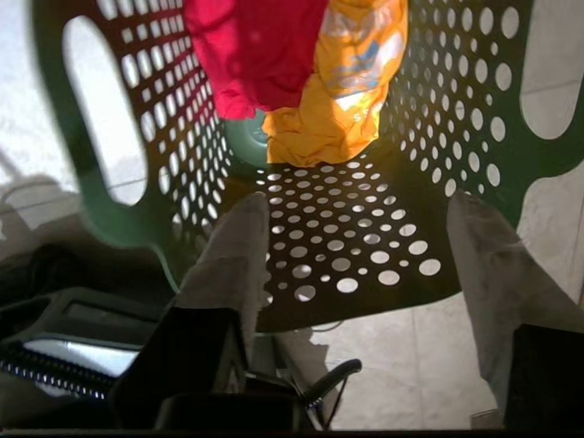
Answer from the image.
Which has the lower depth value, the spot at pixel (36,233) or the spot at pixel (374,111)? spot at pixel (374,111)
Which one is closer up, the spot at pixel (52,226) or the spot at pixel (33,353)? spot at pixel (33,353)
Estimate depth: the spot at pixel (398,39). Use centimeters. 50.5
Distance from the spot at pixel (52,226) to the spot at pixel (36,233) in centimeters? 3.5
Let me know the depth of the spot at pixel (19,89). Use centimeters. 69.2
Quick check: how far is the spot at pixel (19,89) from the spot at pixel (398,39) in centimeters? 62.0
